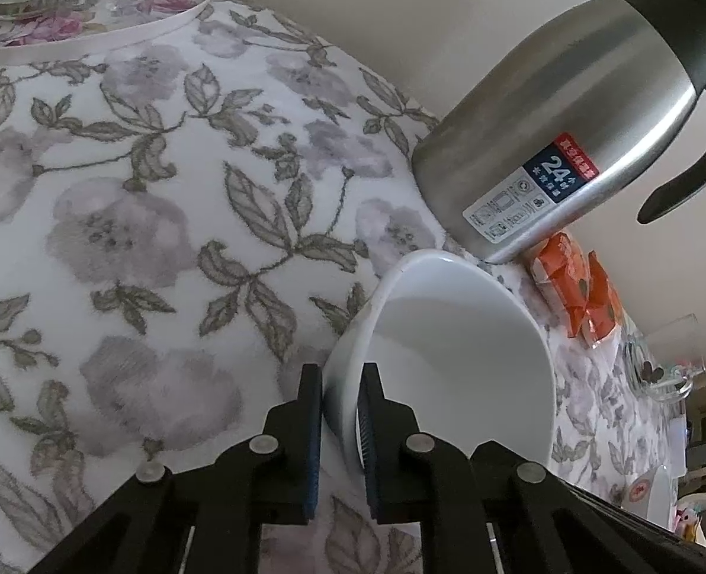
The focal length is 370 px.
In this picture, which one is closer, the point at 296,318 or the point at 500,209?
the point at 296,318

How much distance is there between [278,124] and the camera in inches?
8.57

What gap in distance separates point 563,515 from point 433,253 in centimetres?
10.5

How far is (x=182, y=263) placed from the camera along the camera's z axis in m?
0.152

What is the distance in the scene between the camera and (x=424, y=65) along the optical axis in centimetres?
31.2

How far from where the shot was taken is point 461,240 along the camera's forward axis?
25.9 centimetres

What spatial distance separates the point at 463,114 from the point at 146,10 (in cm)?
26.5

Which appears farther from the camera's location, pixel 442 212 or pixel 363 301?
pixel 442 212

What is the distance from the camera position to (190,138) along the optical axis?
0.180 meters

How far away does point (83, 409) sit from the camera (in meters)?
0.106

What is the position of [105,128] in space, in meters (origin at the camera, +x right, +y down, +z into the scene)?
(-0.137, -0.088, 0.153)

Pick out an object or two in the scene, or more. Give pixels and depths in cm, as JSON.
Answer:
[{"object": "steel thermos jug", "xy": [574, 129], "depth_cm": 16.8}, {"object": "white squarish bowl", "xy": [455, 348], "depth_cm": 18.1}]

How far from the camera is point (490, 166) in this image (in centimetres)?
21.3

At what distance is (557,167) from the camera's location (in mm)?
187

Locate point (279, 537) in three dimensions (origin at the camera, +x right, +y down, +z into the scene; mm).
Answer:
(-29, 106, 125)

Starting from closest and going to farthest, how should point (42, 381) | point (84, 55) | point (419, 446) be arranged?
point (419, 446) < point (42, 381) < point (84, 55)

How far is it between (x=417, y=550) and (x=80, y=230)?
0.750 ft

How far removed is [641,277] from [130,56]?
2.143ft
